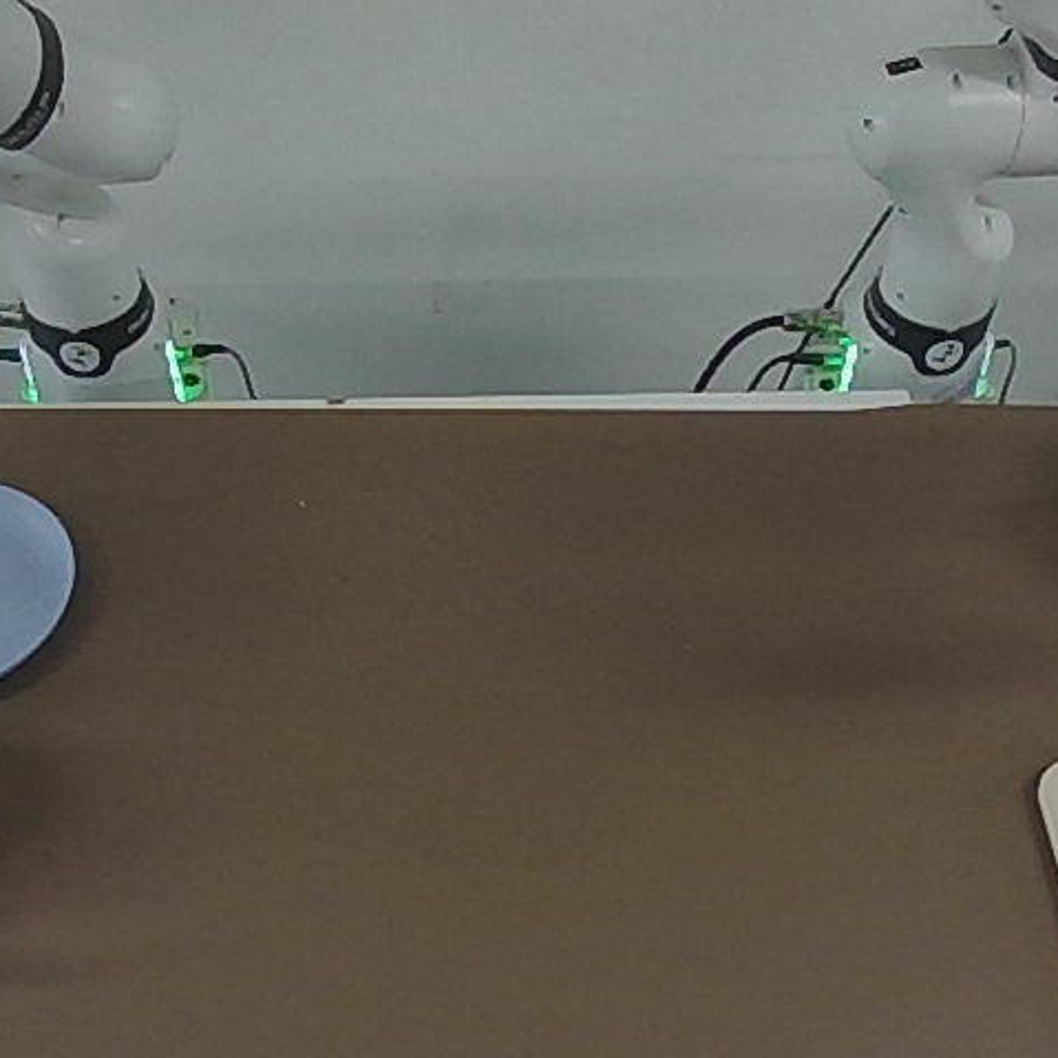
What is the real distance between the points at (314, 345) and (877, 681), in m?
1.163
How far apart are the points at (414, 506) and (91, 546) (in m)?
0.273
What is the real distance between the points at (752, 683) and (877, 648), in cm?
11.3
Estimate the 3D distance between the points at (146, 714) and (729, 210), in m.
1.164
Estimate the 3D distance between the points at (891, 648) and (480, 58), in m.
0.952
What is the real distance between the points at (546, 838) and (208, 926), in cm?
24.7
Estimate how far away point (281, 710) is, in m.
1.052
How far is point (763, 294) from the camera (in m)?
1.941
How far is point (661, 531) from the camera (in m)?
1.167
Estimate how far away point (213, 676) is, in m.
1.071
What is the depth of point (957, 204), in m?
1.174
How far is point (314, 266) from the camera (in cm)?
185.5
